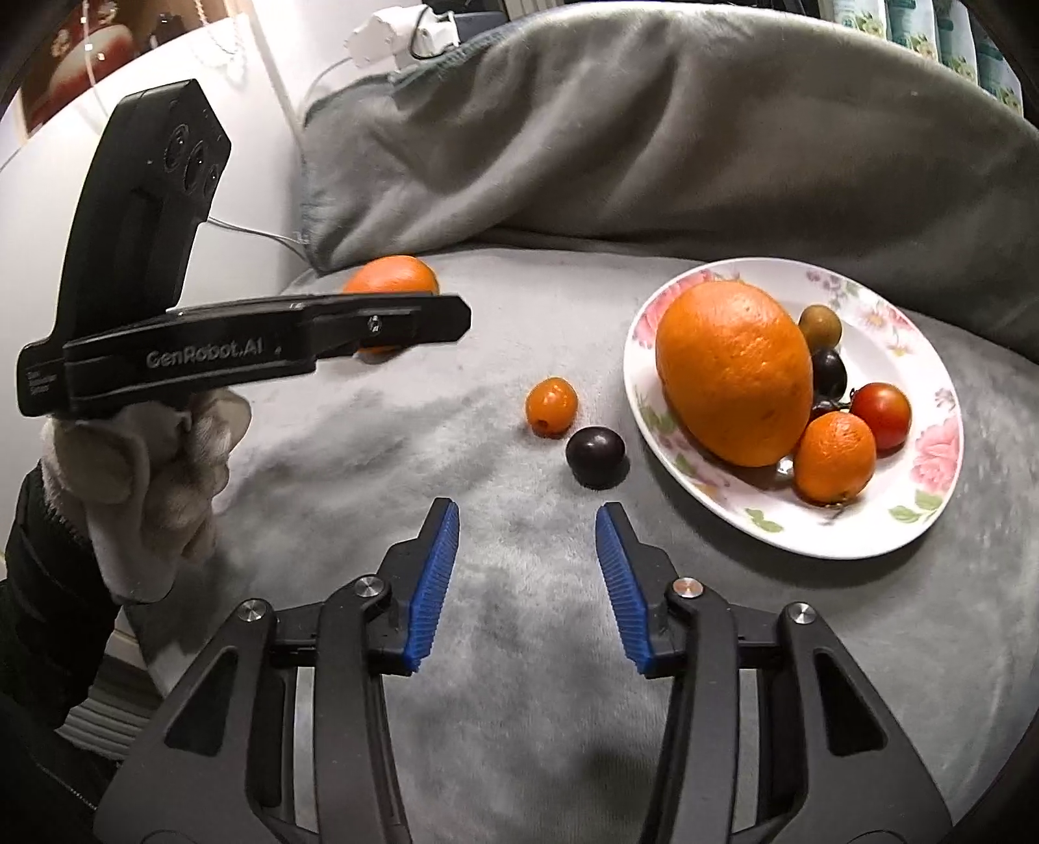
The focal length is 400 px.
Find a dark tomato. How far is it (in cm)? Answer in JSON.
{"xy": [594, 456], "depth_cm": 16.0}
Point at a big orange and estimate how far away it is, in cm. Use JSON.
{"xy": [734, 372], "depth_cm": 11.4}
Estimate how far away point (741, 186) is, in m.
0.201
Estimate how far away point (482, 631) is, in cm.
13.4
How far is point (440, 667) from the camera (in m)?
0.126
